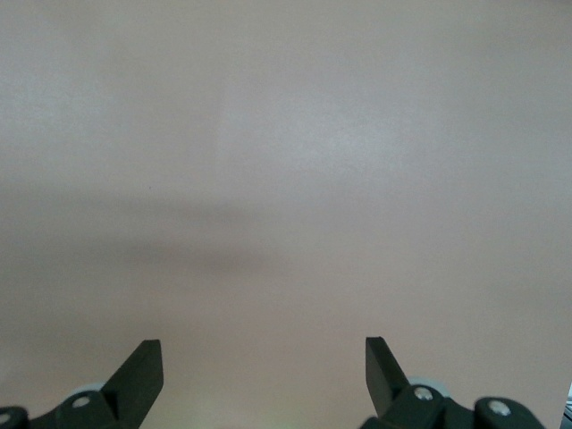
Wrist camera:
For the spot at (467, 218) versus the spot at (81, 393), the deeper object is the spot at (467, 218).
The spot at (18, 117) sits 59 centimetres from the camera.
The offset in depth of the spot at (374, 123) relative to the spot at (115, 381) is 50 centimetres.
The scene depth at the spot at (458, 119) is 61 centimetres.
The z-distance from the camera to the spot at (197, 286) is 64 centimetres.
The spot at (115, 381) lies at a distance from the spot at (197, 286) of about 55 centimetres.
From the spot at (18, 117) to the spot at (467, 218) it is 82 centimetres.
The straight-line distance between the spot at (81, 393) and the spot at (458, 119) is 67 centimetres.
